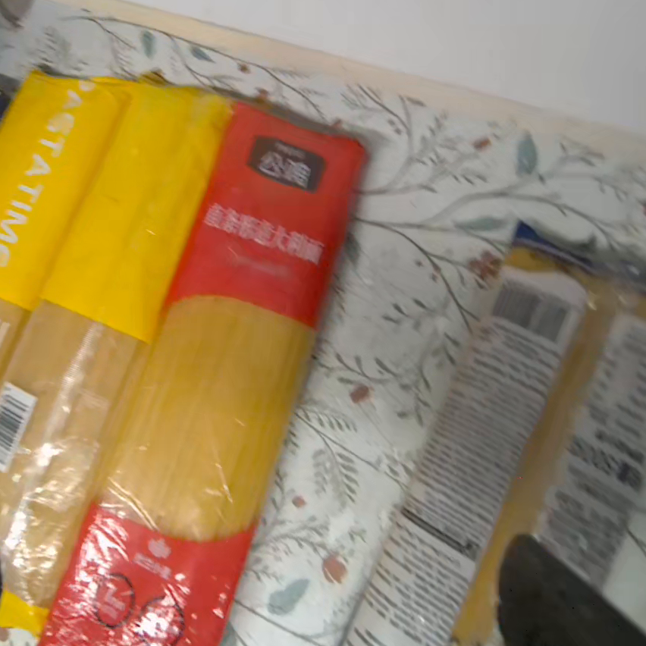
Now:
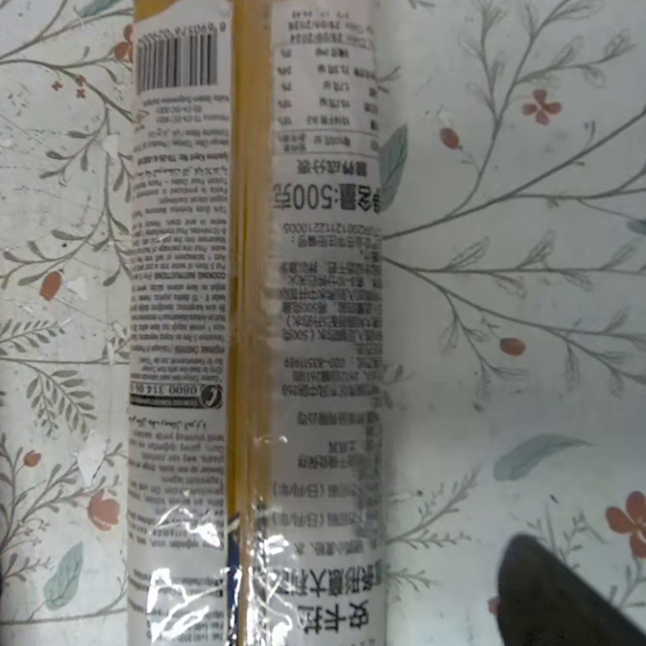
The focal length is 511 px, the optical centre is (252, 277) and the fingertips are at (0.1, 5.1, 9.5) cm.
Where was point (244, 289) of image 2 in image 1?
[522, 491]
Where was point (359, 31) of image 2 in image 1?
out of view
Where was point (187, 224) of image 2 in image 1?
[497, 424]
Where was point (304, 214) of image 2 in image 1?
[587, 467]
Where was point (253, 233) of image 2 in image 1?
[543, 457]
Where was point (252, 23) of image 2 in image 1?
[597, 317]
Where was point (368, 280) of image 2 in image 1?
[614, 537]
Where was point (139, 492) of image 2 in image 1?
[392, 581]
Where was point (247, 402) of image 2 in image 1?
[495, 569]
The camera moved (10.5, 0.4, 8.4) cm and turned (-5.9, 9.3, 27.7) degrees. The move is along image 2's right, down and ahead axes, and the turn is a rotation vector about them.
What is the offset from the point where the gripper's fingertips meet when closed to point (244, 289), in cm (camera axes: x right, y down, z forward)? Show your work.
Same point in image 1: (522, 491)
Lens distortion: small
With the camera's turn undone = (522, 491) rotated by (5.9, -9.3, -27.7) degrees = (470, 305)
Shift in x = 470 − 244 = 226 px
Pixels from centre = 470 − 252 = 218 px
Depth = (focal length × move right − pixels from centre × move ahead) ÷ shift = (511 × 10.5 − 218 × 8.4) ÷ 226 = (5365.5 − 1831.2) ÷ 226 = 3534.3 ÷ 226 = 15.6 cm
Right of the camera = (x − centre x) × depth ÷ focal length = (244 − 252) × 15.6 ÷ 511 = -0.2 cm
Down from the camera = (y − centre y) × depth ÷ focal length = (289 − 277) × 15.6 ÷ 511 = 0.4 cm
From the fingertips = (right, down, depth) − fingertips = (-0.2, 0.4, 15.6) − (0.1, 5.1, 9.5) = (-0.3, -4.7, 6.1) cm
Between the fingers? no
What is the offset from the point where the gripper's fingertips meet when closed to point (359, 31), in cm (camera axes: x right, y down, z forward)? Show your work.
Same point in image 1: out of view, so can't triangulate
Estimated depth ≈ 17.0 cm
Right of the camera ≈ 3.6 cm
Down from the camera ≈ -7.6 cm
From the fingertips = (right, down, depth) − fingertips = (3.6, -7.6, 17.0) − (0.1, 5.1, 9.5) = (3.5, -12.7, 7.5) cm
Between the fingers? no
